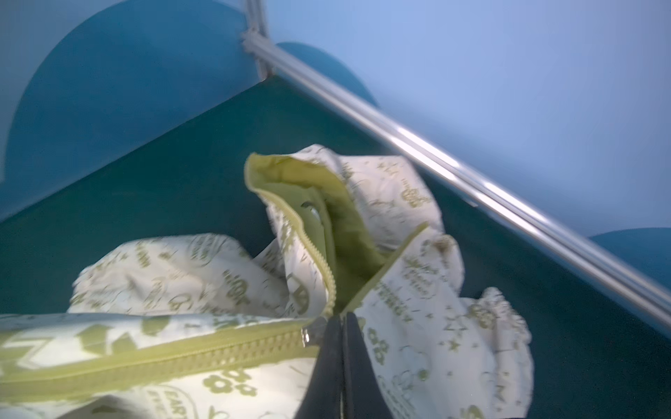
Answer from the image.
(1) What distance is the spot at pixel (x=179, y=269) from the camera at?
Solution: 33.2 centimetres
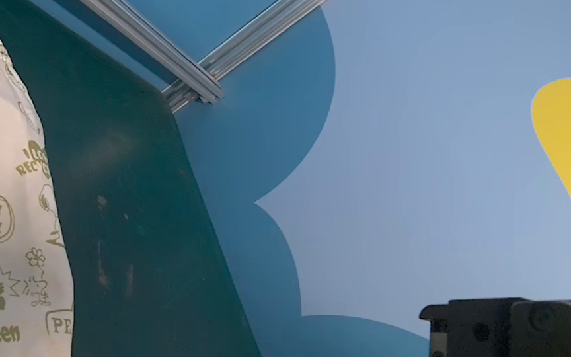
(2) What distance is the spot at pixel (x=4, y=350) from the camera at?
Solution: 27.7 centimetres
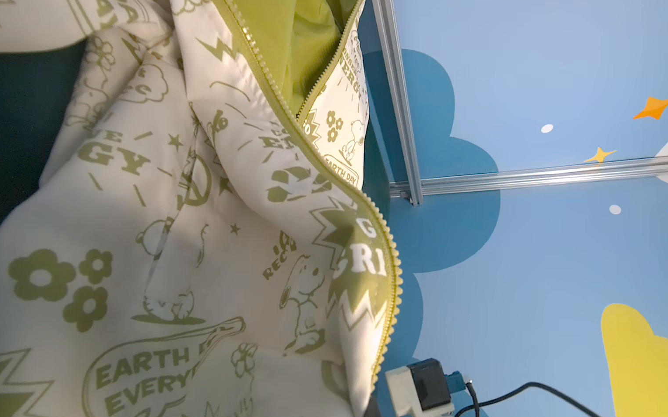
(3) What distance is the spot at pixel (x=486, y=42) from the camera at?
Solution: 54.9 centimetres
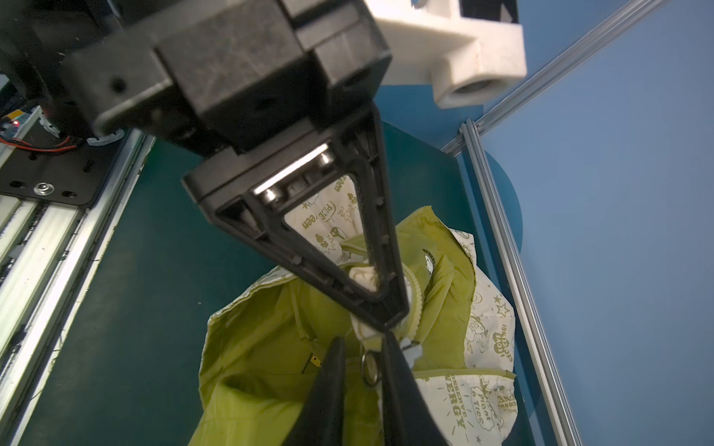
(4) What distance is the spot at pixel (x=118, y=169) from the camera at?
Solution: 29.4 centimetres
